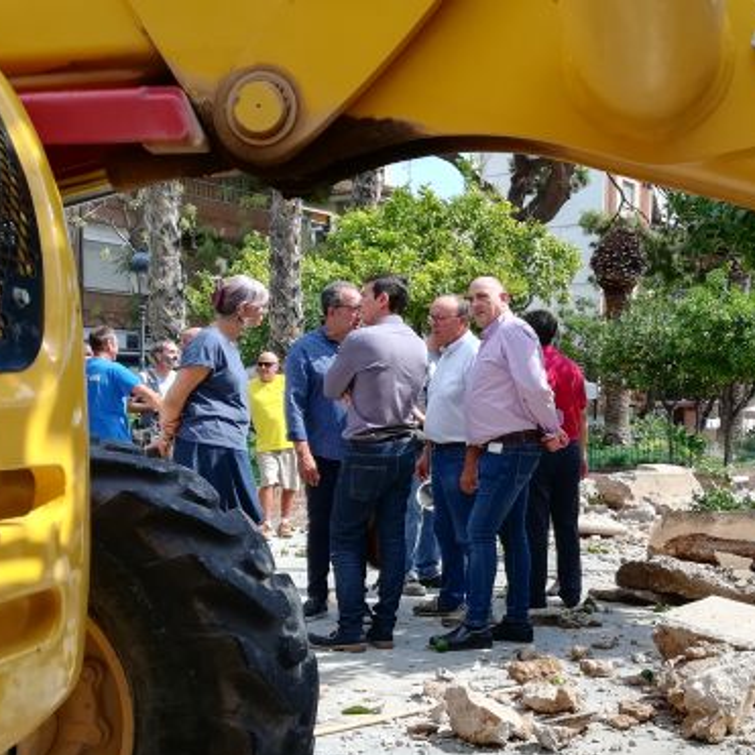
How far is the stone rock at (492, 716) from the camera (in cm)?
515.2
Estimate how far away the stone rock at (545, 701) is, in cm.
555.5
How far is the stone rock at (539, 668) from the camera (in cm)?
628.9
